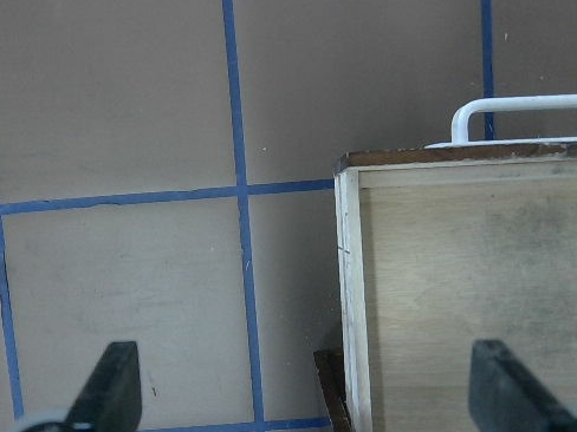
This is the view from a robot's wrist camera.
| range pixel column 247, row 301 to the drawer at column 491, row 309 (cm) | 22 |
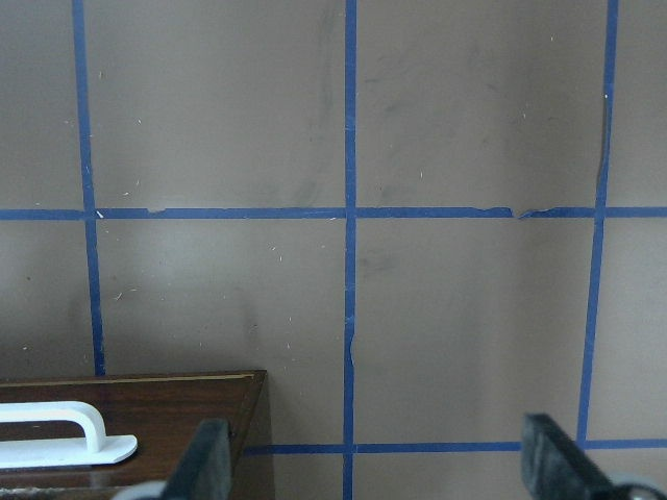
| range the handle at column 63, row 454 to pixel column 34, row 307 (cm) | 18 |
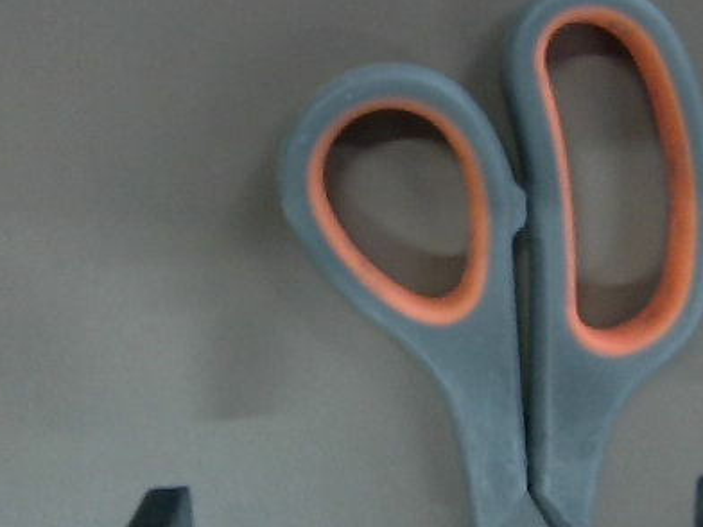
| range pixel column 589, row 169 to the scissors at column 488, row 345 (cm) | 4 |
